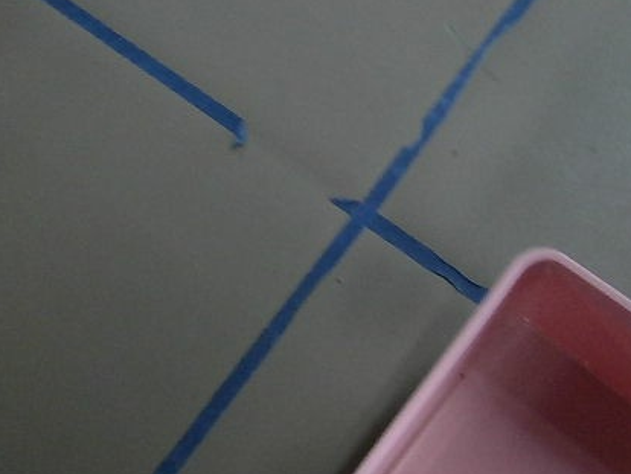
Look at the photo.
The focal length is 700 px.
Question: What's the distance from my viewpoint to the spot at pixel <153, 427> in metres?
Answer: About 0.379 m

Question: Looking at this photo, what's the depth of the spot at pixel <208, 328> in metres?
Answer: About 0.387 m

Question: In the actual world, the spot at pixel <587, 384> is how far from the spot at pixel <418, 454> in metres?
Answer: About 0.092 m

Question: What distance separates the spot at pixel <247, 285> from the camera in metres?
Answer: About 0.390 m

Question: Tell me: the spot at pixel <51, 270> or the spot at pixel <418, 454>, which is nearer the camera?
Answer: The spot at pixel <418, 454>

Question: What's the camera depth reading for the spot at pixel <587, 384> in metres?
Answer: About 0.346 m

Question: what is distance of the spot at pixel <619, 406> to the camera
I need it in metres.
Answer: About 0.342 m

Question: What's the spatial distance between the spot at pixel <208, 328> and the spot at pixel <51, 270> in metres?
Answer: About 0.099 m

